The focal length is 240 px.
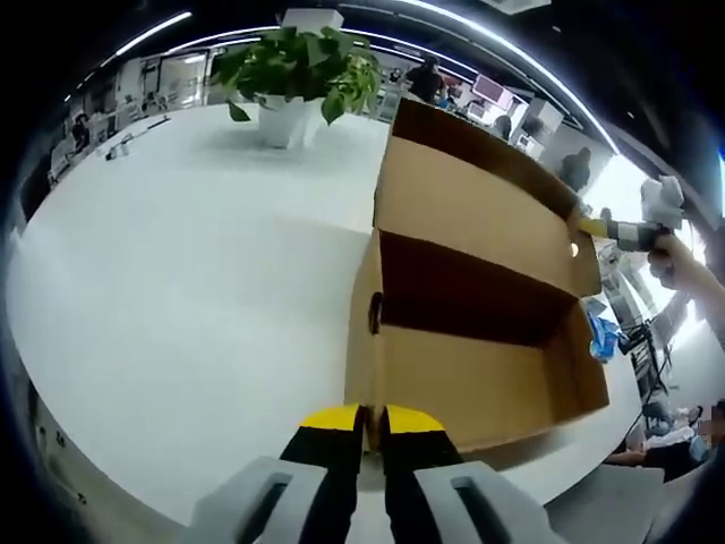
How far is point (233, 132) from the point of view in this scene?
1.442ft

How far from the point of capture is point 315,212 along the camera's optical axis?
12.41 inches

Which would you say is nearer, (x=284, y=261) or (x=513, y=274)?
(x=513, y=274)

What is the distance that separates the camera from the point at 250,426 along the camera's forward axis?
0.483 feet

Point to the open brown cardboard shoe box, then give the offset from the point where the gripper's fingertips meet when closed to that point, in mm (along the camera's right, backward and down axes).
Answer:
(476,362), offset (102, -86, 15)

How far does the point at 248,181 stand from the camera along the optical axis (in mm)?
320

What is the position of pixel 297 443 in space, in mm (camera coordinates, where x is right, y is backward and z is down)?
(-28, -71, 54)

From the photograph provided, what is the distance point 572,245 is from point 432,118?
258 millimetres

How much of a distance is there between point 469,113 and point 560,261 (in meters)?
3.33

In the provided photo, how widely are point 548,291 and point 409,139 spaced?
0.737ft

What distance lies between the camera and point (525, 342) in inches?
9.43

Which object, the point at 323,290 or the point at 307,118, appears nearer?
the point at 323,290

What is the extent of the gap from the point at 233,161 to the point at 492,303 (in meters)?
0.49

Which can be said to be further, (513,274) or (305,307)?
(305,307)

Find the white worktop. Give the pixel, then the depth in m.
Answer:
(193, 295), 0.191 m

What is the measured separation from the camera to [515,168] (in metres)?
0.23

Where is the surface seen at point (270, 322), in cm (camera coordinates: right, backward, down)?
(-9.6, -20.5, 2.5)

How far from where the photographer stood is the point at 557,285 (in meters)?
0.22

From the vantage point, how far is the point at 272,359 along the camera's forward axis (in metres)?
0.19
